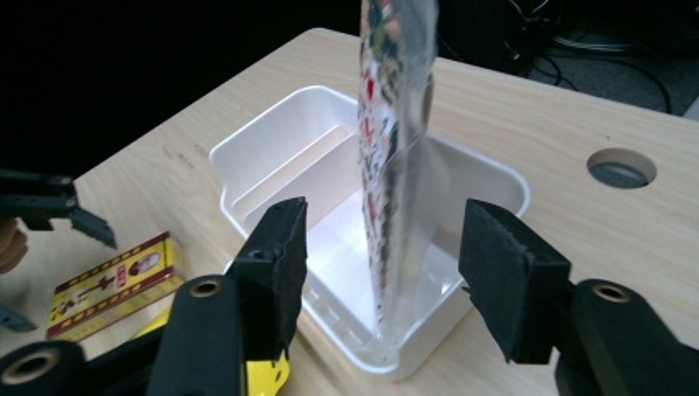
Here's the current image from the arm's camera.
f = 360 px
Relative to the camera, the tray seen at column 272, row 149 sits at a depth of 0.34 metres.
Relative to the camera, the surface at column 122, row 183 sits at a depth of 0.49 metres.
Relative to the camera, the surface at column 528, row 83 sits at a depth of 0.41 metres.
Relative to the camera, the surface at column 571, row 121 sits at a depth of 0.36 metres.
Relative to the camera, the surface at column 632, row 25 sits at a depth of 1.33 metres.
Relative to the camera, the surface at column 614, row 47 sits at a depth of 1.42 metres.
